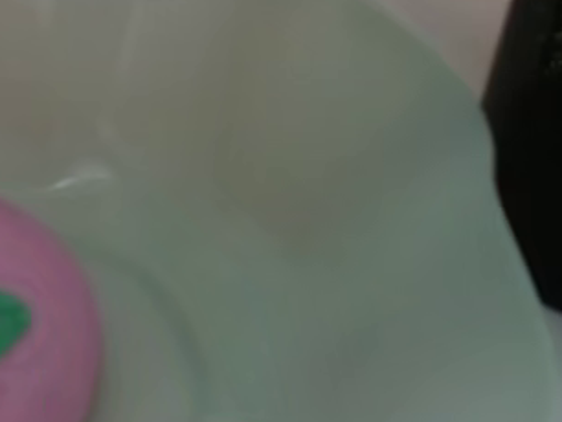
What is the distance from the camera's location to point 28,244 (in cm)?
23.3

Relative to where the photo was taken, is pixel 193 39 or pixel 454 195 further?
pixel 193 39

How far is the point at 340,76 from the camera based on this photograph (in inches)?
9.90

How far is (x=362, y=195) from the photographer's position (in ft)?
0.82

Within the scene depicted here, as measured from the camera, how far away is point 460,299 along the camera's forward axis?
22.7 centimetres

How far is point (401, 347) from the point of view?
241 millimetres

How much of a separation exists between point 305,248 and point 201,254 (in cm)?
2.5

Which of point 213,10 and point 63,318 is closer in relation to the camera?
point 63,318

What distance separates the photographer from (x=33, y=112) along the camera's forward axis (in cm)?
27.6

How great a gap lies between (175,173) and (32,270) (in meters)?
0.06

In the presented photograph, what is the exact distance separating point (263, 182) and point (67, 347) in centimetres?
6.6

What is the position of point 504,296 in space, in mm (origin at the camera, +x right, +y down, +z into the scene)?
(45, 17, 220)

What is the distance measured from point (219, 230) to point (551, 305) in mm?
82

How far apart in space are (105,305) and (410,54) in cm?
8.9

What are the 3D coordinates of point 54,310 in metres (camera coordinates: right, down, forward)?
(-0.045, 0.020, 0.227)

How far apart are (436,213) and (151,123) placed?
7.8cm

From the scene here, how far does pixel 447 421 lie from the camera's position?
22.8cm

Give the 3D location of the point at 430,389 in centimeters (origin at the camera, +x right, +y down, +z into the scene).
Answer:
(3.1, 3.7, 23.0)

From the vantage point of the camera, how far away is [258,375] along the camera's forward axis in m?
0.25

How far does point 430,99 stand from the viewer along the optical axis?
23.8 cm
